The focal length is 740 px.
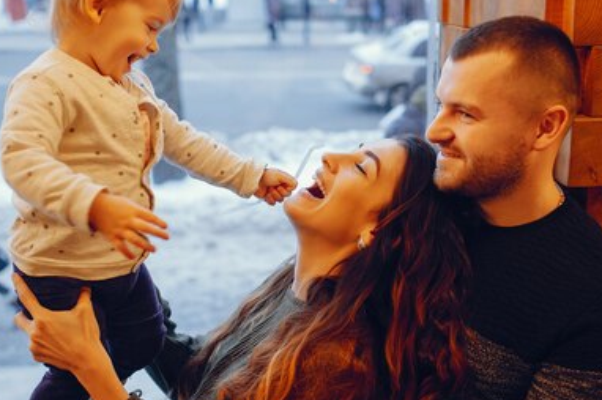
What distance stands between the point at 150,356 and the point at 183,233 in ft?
5.01

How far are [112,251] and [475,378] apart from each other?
26.2 inches

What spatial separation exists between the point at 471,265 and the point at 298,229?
33 cm

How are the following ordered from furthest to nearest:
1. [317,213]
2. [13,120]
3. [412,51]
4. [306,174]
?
[412,51]
[306,174]
[317,213]
[13,120]

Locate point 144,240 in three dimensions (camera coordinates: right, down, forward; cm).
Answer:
(-23, 6, 109)

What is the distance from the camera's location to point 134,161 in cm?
133

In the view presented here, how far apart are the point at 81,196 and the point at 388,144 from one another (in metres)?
0.60

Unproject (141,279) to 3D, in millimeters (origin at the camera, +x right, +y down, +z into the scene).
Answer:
(-316, 158, 1461)

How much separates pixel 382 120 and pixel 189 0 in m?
0.86

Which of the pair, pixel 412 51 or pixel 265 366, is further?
pixel 412 51

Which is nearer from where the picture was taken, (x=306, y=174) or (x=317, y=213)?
(x=317, y=213)

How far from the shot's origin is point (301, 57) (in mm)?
3033

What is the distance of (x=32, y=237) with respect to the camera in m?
1.30

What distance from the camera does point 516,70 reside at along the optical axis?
1.14 m

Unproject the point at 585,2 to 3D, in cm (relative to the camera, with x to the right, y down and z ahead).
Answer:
(47, -33, 125)

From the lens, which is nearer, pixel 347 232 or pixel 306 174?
pixel 347 232

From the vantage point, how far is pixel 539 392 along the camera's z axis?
114cm

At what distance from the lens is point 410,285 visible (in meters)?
1.28

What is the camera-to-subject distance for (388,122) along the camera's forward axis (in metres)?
2.54

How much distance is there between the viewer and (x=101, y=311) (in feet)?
4.48

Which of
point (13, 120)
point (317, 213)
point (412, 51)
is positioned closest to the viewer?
point (13, 120)

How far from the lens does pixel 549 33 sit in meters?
1.15

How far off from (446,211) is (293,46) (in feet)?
5.39
